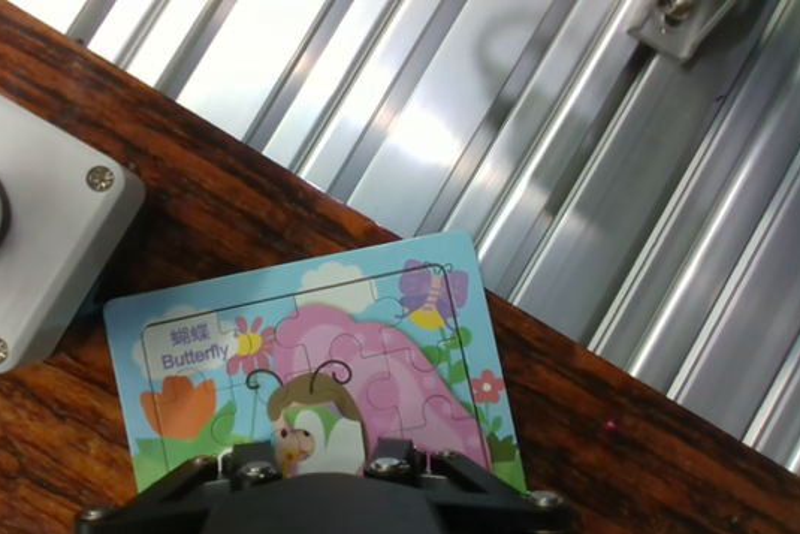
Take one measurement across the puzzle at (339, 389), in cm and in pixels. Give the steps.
Real size ≈ 14.8 cm
Edges: (127, 432), (496, 358)
Apparent size = √((496 − 127)² + (432 − 358)²) = 376 px
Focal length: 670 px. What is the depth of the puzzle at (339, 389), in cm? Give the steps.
Distance from the camera = focal length × real size ÷ apparent size = 670 × 14.8 ÷ 376 = 26.4 cm
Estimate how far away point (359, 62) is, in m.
0.28
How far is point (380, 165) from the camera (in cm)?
27.7
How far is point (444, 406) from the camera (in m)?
0.27
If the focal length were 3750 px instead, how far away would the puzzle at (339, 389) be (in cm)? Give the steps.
Distance from the camera = focal length × real size ÷ apparent size = 3750 × 14.8 ÷ 376 = 147.6 cm
